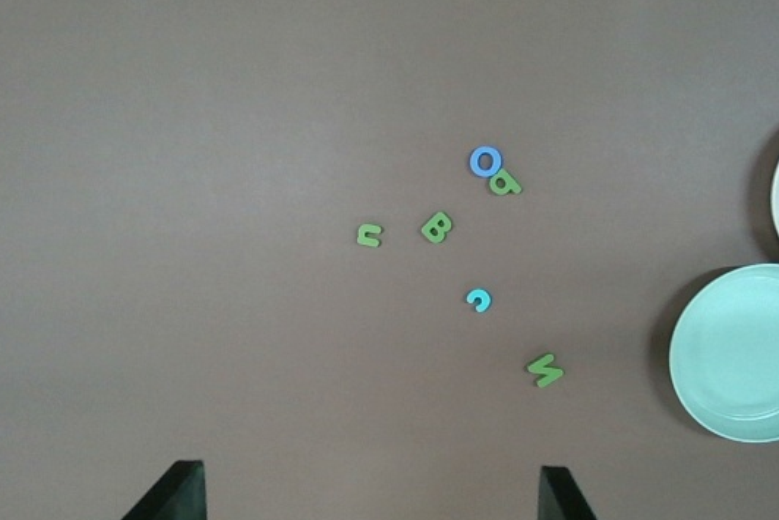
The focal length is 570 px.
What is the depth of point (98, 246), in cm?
64.0
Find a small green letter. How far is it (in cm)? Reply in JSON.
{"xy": [435, 229], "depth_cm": 62.3}
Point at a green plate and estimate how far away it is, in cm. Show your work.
Pixel: (763, 342)
Opposite edges: (762, 265), (762, 441)
Size in the image = 441 - 265 = 176 px
True size ≈ 19.5 cm
Distance from the camera = focal length × true size / size in the image = 570 × 19.5 / 176 = 63.2 cm
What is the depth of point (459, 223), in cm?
62.5
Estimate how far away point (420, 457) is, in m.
0.661
